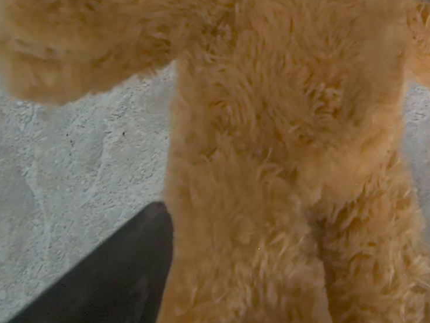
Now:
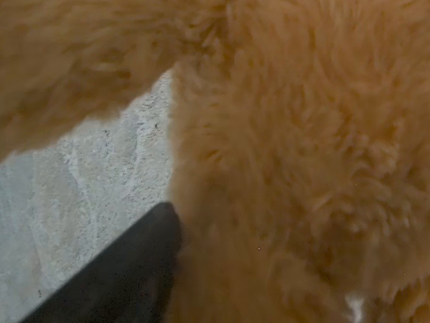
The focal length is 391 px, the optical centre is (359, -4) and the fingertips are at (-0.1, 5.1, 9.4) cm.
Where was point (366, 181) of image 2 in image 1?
[323, 116]
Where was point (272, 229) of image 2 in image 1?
[260, 148]
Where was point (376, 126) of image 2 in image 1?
[329, 78]
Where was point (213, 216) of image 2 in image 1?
[217, 146]
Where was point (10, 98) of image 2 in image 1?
[105, 47]
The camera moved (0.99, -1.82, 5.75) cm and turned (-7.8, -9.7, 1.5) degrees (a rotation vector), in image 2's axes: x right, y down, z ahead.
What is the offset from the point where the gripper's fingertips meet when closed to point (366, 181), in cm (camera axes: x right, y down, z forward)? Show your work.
Same point in image 1: (323, 116)
Lens distortion: small
Corrected for the turn = (323, 116) rotated by (7.8, 9.7, -1.5) degrees = (392, 60)
Disparity in y = 60 - 181 = -121 px
Pixels from centre = 60 - (-4) = 64 px
Depth = (focal length · move down - pixels from centre · move ahead) / disparity = (391 · (-1.82) - 64 · 5.75) / (-121) = (-711.62 - 368) / (-121) = -1079.62 / (-121) = 8.9 cm
Right of the camera ≈ 0.2 cm
Down from the camera ≈ 3.9 cm
Offset = (right, down, depth) - fingertips = (0.2, 3.9, 8.9) - (-0.1, 5.1, 9.4) = (0.3, -1.2, -0.5) cm
If I closed now, would that point be between the fingertips? maybe
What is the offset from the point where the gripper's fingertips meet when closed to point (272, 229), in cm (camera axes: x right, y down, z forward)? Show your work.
Same point in image 1: (260, 148)
Lens distortion: small
Corrected for the turn = (260, 148) rotated by (7.8, 9.7, -1.5) degrees = (334, 88)
Disparity in y = 88 - 229 = -141 px
Pixels from centre = 88 - (-4) = 92 px
Depth = (focal length · move down - pixels from centre · move ahead) / disparity = (391 · (-1.82) - 92 · 5.75) / (-141) = (-711.62 - 529) / (-141) = -1240.62 / (-141) = 8.8 cm
Right of the camera ≈ -1.9 cm
Down from the camera ≈ 4.9 cm
Offset = (right, down, depth) - fingertips = (-1.9, 4.9, 8.8) - (-0.1, 5.1, 9.4) = (-1.8, -0.2, -0.6) cm
If I closed now, would that point be between the fingertips? yes
